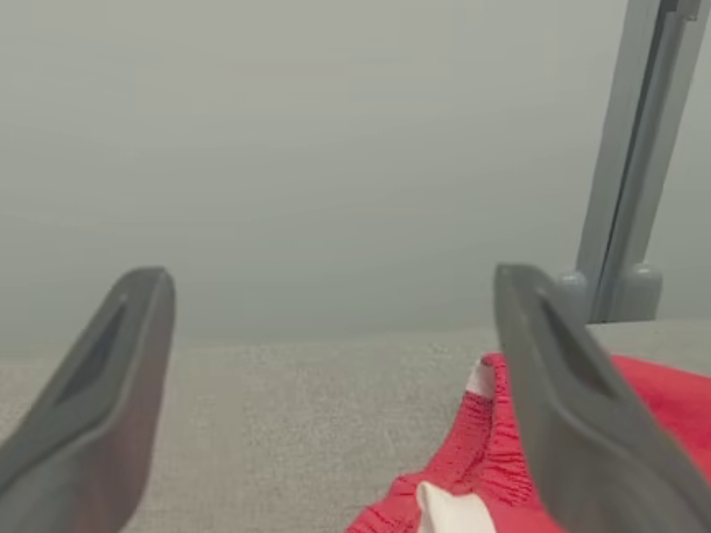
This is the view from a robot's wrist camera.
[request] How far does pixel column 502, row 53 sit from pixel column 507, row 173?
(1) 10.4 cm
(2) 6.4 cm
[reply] (1) 10.4 cm
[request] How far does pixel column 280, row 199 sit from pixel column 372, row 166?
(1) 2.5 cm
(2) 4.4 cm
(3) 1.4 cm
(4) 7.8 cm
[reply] (4) 7.8 cm
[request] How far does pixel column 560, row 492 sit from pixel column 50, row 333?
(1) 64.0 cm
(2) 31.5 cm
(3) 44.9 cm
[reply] (1) 64.0 cm
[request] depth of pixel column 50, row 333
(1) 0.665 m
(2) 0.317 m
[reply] (1) 0.665 m
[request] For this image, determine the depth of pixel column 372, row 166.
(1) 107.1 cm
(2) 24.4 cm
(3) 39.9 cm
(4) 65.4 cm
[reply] (4) 65.4 cm
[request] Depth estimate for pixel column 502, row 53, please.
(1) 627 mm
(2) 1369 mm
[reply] (1) 627 mm
